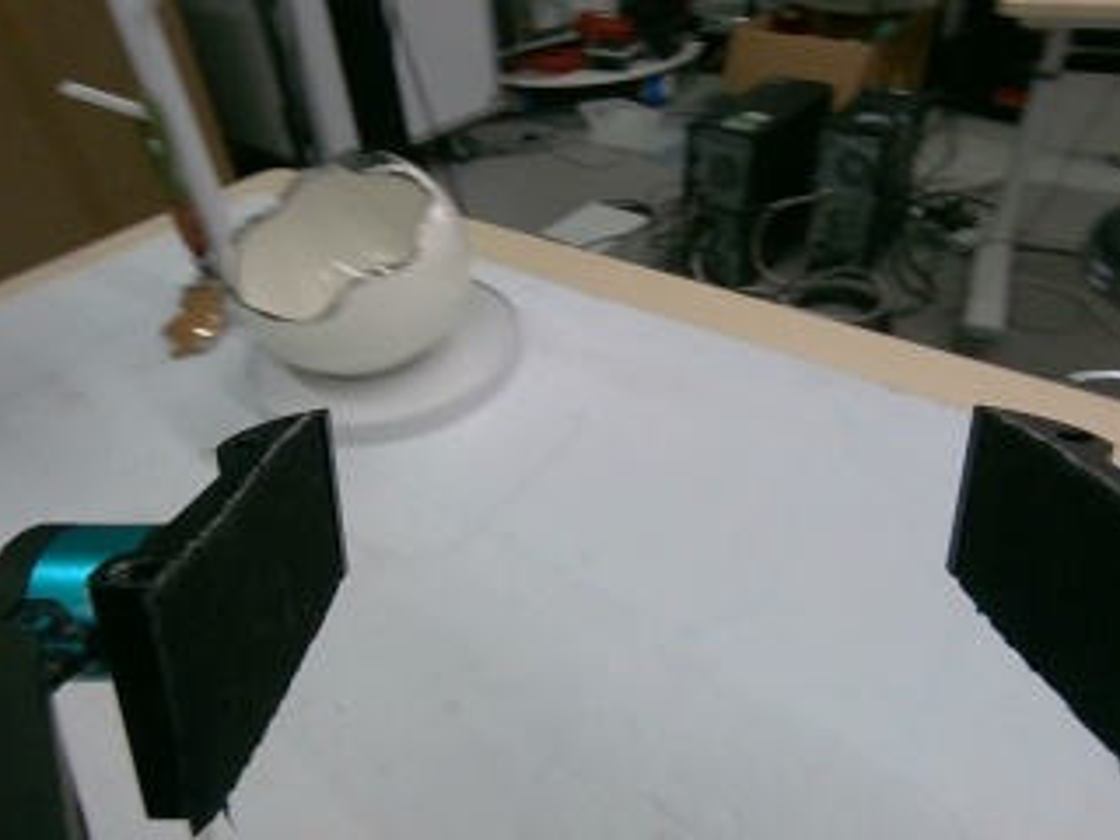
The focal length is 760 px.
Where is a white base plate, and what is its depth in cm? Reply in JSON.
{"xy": [393, 404], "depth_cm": 41.8}
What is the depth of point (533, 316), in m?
0.505
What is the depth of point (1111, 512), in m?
0.073
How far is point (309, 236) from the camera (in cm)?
45.9
